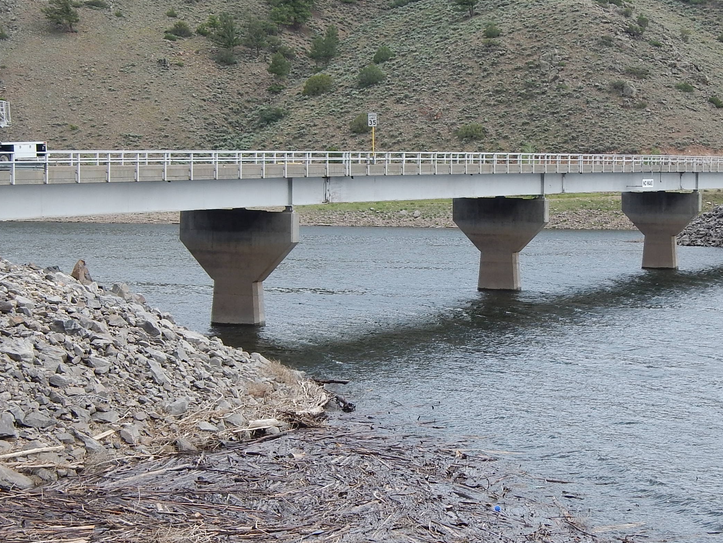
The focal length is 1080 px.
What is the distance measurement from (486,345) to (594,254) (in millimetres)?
38703

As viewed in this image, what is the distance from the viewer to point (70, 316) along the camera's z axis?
2451 cm

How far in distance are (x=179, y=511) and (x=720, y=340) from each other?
2773 centimetres

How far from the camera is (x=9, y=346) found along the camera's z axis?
22.1 metres

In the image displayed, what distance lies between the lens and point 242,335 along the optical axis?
3944 cm

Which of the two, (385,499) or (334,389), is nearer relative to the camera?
(385,499)

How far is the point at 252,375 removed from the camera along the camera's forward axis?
2750 centimetres

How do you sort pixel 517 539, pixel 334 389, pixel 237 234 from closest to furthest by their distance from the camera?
pixel 517 539
pixel 334 389
pixel 237 234

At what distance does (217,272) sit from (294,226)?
3.58 metres

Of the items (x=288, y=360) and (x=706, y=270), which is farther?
(x=706, y=270)

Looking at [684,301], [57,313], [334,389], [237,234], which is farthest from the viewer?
[684,301]

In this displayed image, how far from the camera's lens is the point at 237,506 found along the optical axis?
720 inches

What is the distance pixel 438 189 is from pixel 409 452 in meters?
27.5

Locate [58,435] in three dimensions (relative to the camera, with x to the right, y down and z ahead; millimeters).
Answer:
(-5632, 3054, 20438)

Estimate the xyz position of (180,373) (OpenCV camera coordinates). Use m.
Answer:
(-4.15, 2.36, 25.13)

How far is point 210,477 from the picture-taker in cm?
1998

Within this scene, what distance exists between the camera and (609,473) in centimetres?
2185

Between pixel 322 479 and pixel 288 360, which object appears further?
pixel 288 360

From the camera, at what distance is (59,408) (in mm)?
21267

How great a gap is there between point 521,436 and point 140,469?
917 centimetres

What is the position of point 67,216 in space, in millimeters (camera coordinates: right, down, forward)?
(-8570, -1617, 32146)

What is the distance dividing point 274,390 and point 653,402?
10.4 m

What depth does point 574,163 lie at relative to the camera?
5903 centimetres
